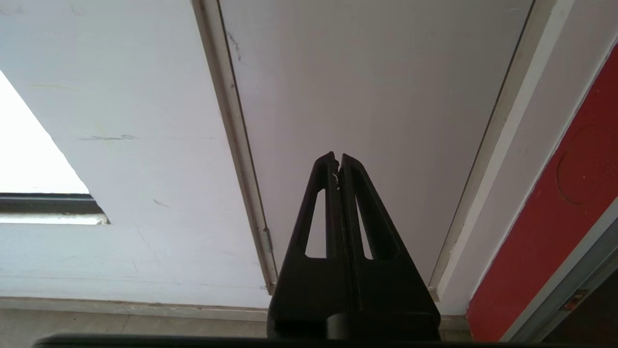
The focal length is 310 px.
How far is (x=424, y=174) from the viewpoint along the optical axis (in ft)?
2.394

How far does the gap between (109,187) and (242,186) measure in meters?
0.340

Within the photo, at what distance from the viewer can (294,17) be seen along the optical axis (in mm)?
533

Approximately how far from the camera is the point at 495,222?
0.764 m

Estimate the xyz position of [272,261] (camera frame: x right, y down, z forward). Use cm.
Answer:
(-12.1, 26.7, 100.0)

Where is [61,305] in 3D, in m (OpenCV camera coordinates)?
(-0.977, 0.506, 1.222)

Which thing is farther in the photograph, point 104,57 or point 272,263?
point 272,263

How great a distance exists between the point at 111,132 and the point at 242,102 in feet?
0.975

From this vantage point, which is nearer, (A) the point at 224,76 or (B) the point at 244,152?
(A) the point at 224,76

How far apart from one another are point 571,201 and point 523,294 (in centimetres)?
26.4

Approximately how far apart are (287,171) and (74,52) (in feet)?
1.540

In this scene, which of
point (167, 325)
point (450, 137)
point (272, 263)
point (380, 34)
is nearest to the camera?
point (380, 34)

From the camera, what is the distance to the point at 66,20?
53.0 cm

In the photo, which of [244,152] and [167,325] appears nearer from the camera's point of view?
[244,152]

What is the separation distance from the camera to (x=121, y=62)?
0.571m

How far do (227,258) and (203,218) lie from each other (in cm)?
18.1

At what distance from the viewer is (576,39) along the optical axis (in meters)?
0.494

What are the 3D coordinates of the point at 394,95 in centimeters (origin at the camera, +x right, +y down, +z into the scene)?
(16.4, -15.9, 61.1)

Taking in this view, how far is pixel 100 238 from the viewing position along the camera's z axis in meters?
0.932

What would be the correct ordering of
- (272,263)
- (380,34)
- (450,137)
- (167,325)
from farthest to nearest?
(167,325) > (272,263) > (450,137) > (380,34)

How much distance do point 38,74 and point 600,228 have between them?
1.039m

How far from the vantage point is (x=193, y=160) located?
2.331ft

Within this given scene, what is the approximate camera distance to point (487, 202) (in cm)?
72.5
